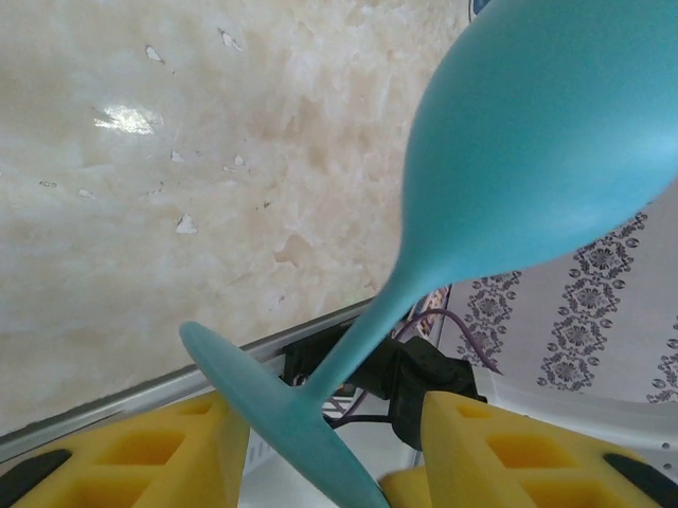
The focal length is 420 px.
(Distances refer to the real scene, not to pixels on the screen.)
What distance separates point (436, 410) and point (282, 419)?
32 mm

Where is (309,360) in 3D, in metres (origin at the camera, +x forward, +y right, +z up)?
(0.404, -0.021, -0.100)

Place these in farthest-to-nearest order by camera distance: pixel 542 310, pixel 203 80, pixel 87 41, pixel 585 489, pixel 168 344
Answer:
pixel 542 310, pixel 168 344, pixel 203 80, pixel 87 41, pixel 585 489

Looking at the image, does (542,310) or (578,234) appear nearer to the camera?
(578,234)

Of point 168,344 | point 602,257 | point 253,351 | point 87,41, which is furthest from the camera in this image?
point 602,257

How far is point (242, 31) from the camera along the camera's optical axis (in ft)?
0.84

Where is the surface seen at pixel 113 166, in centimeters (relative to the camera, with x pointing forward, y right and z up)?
(21.6, -11.4, 4.7)

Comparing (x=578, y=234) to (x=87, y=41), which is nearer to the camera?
(x=578, y=234)

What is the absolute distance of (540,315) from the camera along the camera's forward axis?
63.6 cm

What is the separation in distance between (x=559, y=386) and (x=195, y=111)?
2.114 ft

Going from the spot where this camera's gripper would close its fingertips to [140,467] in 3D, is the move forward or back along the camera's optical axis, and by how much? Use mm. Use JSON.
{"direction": "back", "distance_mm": 34}

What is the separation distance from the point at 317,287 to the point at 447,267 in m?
0.29

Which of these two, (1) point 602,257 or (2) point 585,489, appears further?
(1) point 602,257

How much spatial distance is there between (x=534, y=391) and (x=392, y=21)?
361mm

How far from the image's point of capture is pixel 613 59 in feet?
0.29

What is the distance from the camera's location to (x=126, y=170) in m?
0.22

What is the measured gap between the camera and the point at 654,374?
56.1cm

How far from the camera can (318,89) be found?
32.5cm

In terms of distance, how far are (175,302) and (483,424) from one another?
0.770 feet

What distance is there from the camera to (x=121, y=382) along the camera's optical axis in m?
0.25

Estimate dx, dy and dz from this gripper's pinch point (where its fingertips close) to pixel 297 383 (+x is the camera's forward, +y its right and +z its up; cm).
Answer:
(30.7, -3.4, -8.7)

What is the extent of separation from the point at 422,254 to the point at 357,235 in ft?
1.04

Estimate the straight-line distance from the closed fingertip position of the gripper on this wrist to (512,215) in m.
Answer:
0.07

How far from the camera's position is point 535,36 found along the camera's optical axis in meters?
0.10

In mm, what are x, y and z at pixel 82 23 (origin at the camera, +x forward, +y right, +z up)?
(188, -114, 107)

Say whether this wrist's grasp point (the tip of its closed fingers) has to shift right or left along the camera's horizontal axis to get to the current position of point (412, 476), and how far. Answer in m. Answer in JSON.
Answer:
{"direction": "right", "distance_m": 0.021}

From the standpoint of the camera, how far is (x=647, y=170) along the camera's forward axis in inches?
3.86
